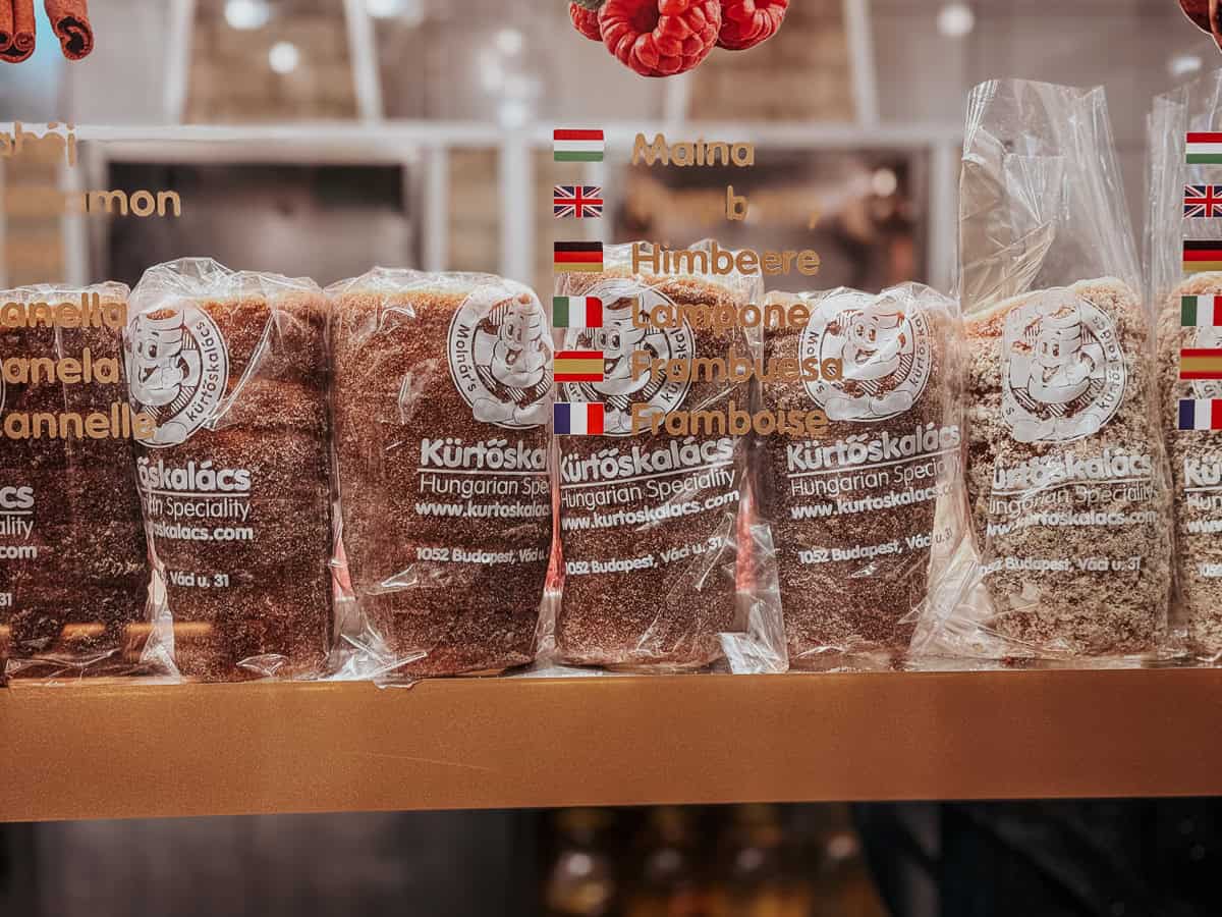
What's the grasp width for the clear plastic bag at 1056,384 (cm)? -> 9.8
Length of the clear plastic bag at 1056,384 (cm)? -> 30.0
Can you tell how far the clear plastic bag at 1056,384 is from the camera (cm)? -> 82.7
